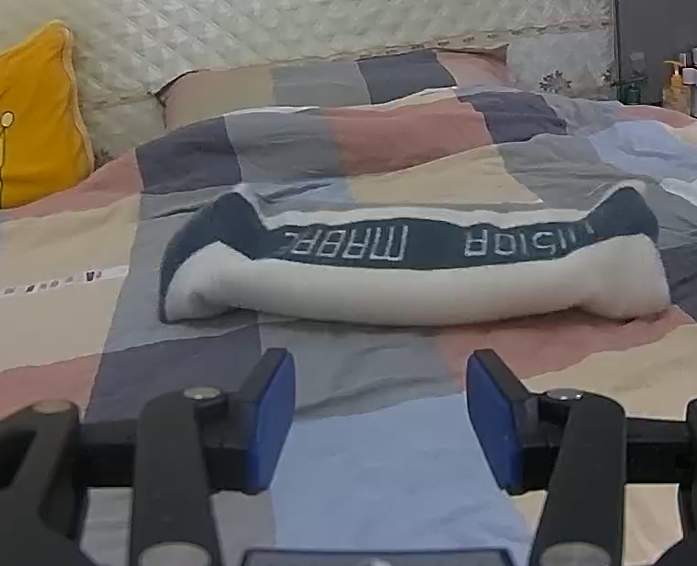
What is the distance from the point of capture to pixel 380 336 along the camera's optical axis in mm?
653

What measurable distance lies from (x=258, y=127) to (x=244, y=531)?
79.3 centimetres

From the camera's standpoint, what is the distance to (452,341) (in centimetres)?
62.5

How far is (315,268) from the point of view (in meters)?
0.662

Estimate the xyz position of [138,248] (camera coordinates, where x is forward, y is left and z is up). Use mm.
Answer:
(919, 291, 43)

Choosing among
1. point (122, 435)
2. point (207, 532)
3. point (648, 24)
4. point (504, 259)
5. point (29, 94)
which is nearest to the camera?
point (207, 532)

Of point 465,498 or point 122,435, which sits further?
point 465,498

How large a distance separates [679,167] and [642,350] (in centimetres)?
49.0

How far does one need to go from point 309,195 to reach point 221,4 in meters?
0.559

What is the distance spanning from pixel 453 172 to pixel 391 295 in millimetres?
454

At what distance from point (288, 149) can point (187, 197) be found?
0.590 feet

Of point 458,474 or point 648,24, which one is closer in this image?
point 458,474

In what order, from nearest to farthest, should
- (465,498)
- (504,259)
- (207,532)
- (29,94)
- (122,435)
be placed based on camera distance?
(207,532) < (122,435) < (465,498) < (504,259) < (29,94)

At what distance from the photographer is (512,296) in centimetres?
60.5

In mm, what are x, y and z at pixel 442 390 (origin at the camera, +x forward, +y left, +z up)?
(562, -77, -90)

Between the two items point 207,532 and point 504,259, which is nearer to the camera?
point 207,532

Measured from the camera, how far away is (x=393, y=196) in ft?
3.249

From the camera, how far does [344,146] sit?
1.083 metres

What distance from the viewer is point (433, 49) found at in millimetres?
1375

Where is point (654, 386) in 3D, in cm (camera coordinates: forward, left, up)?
(50.5, -24.2, -8.8)

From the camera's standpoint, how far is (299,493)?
1.522 feet

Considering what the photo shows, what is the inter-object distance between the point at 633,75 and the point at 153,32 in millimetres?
1107

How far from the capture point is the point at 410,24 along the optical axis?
1363 mm
